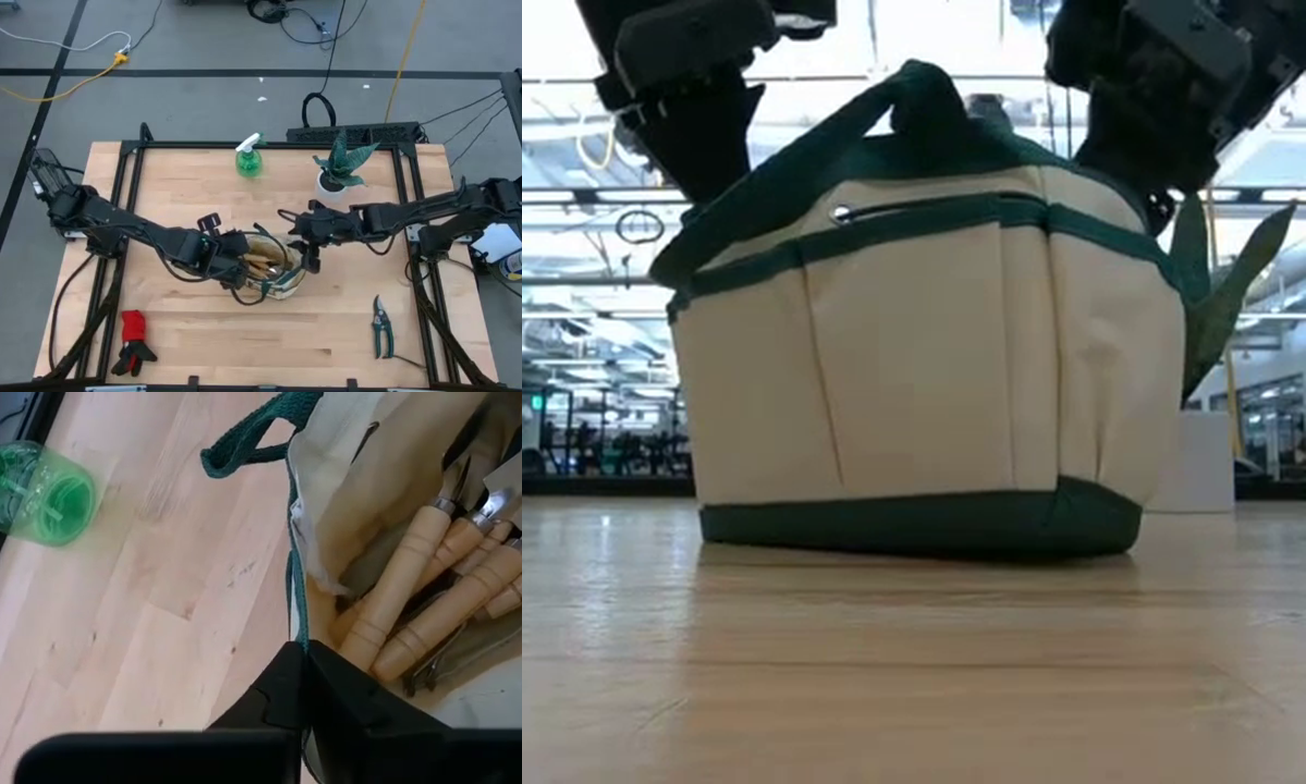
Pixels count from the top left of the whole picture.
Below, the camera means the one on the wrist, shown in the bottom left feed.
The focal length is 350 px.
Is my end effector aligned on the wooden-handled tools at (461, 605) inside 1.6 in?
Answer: no
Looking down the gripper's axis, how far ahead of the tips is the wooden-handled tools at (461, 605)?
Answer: About 2.4 in.
